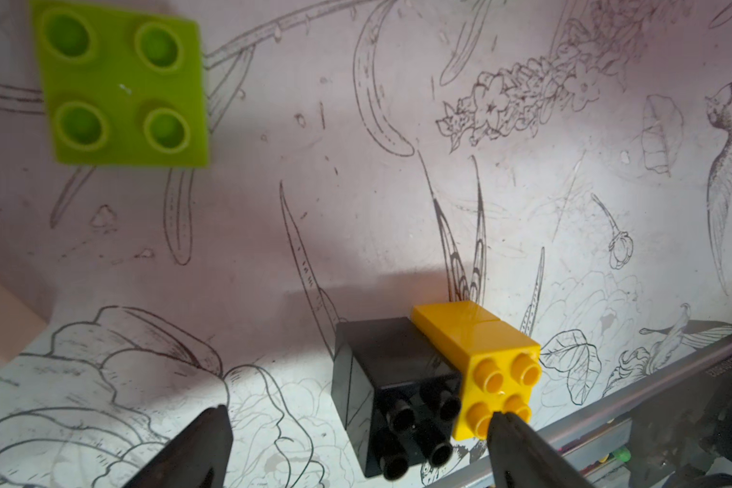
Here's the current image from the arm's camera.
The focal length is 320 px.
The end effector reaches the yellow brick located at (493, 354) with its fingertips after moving 43 mm to the right, 9 mm up and 19 mm forward.
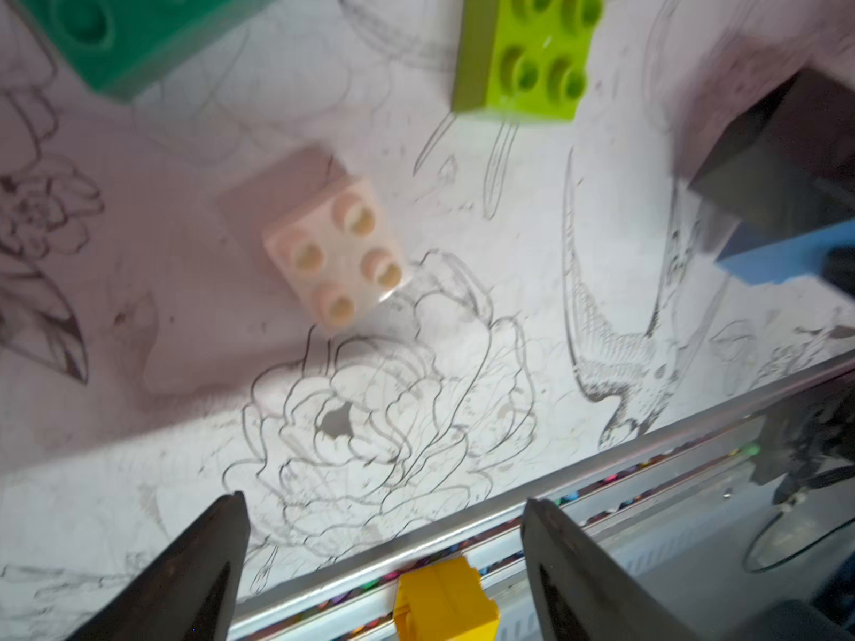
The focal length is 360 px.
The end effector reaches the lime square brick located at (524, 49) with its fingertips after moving 36 mm to the right, 104 mm up and 53 mm forward.
